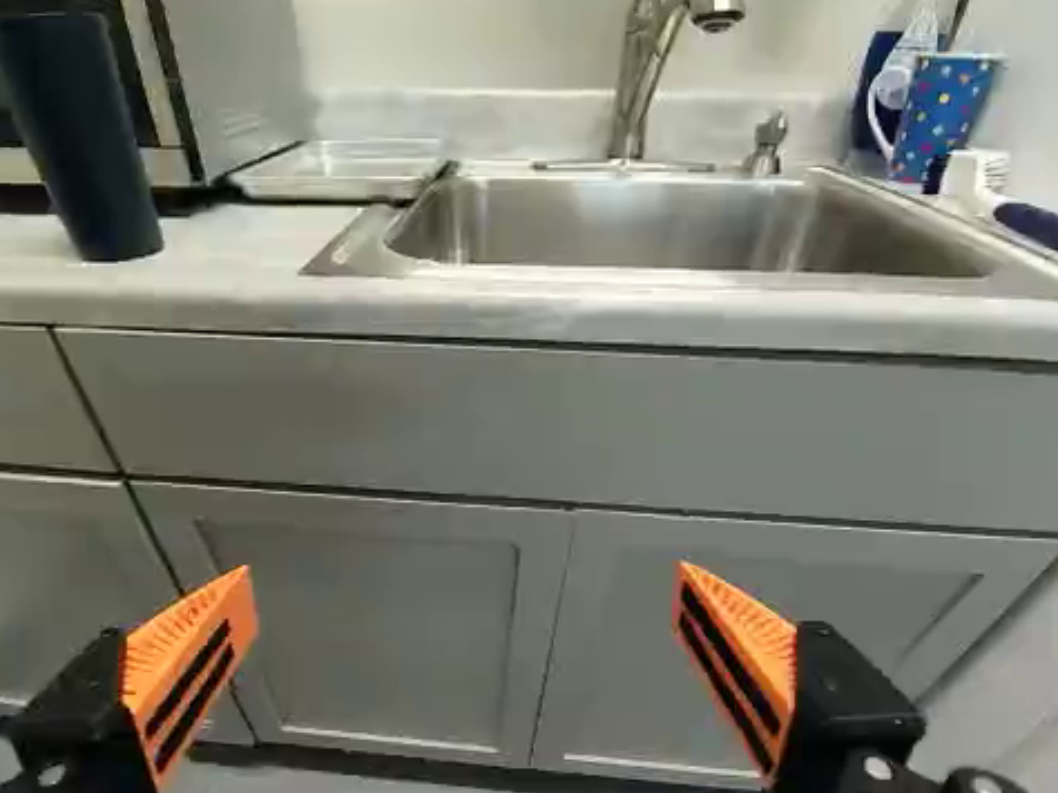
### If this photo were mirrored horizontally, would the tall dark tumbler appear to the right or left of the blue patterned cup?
Right

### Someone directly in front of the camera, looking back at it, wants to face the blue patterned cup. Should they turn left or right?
Left

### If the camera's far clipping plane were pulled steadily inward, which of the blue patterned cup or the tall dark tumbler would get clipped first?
The blue patterned cup

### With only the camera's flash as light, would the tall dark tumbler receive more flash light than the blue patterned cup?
Yes

